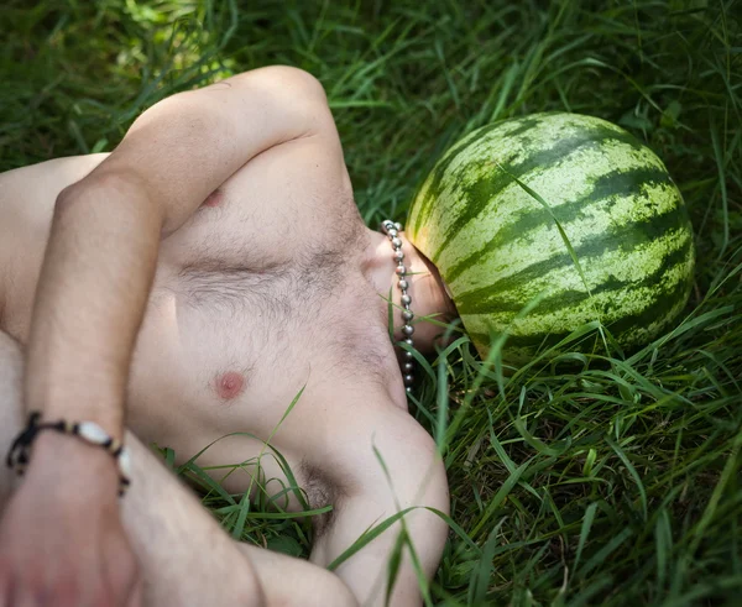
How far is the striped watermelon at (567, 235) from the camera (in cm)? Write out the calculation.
Edge pixels: (405, 231), (692, 231)
Physical size ≈ 30.2 cm
Apparent size = 692 - 405 = 287 px
Focal length ≈ 1050 px
Distance from the camera = focal length × physical size / apparent size = 1050 × 30.2 / 287 = 110.5 cm
